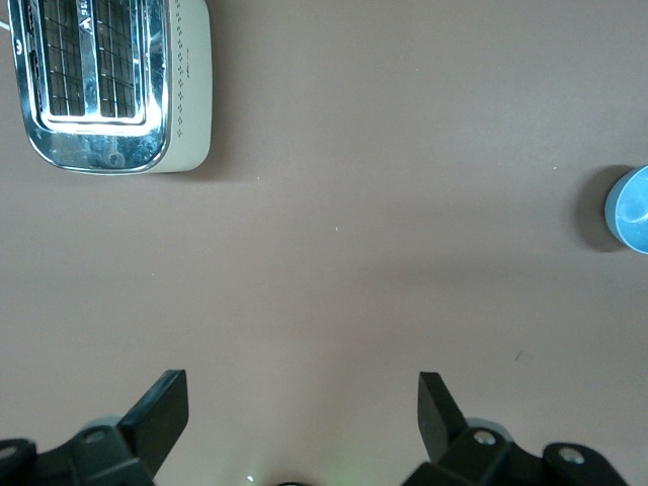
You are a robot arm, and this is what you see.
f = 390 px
viewer distance to the surface at x=357, y=259 ... 61.4 cm
true distance the surface at x=73, y=418 to the surface at x=351, y=67 ... 73.4 cm
lens-to-surface at x=491, y=422 distance ... 67.5 cm
the surface at x=63, y=233 depth (from camera) ... 60.4 cm
nearer item, the surface at x=73, y=418 vs the surface at x=351, y=67 ... the surface at x=351, y=67
estimated 3D distance, the surface at x=251, y=427 to the surface at x=491, y=422 ... 41.5 cm
